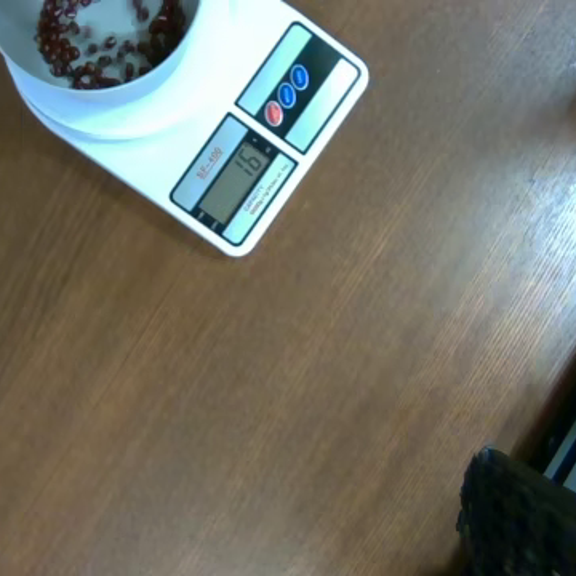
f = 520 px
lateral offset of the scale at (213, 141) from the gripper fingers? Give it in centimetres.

For the scale at (213, 141): 1.0 centimetres to the left.

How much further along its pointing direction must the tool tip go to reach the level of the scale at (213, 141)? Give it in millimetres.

Something like 267 millimetres.

